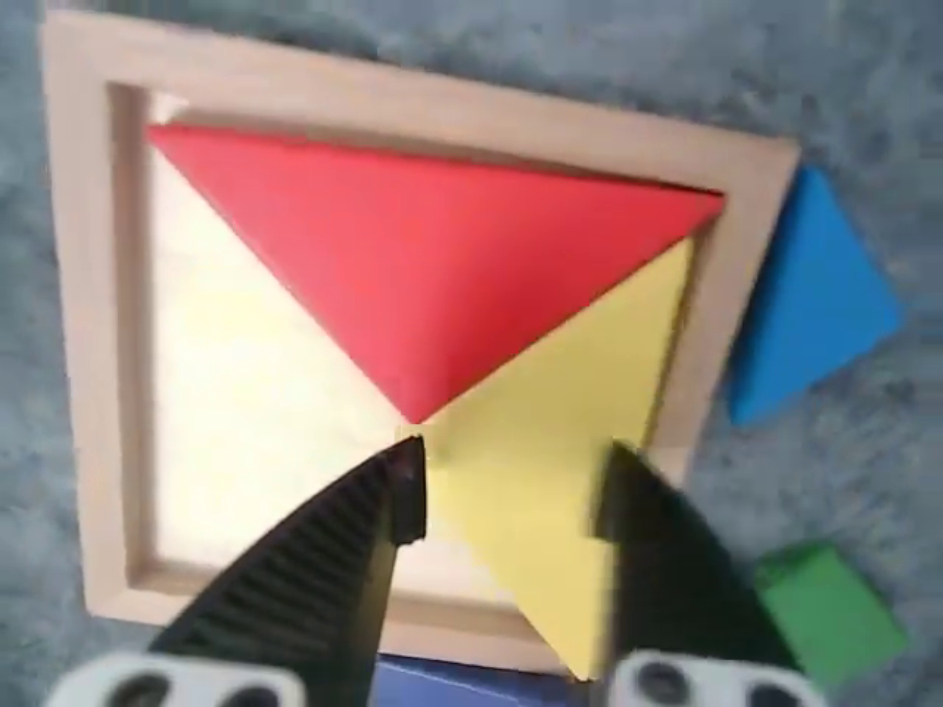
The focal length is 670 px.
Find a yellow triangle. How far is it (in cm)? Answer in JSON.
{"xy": [519, 448], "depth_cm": 13.0}
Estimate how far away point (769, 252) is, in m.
0.12
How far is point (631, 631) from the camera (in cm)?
8.1
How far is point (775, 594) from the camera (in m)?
0.15
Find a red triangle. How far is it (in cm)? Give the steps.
Pixel: (436, 265)
Edge pixels: (403, 413), (436, 159)
Size in the image = √((436 - 403)² + (413 - 159)²) = 256 px
Actual size ≈ 4.7 cm
Depth = focal length · actual size / size in the image = 670 · 4.7 / 256 = 12.3 cm
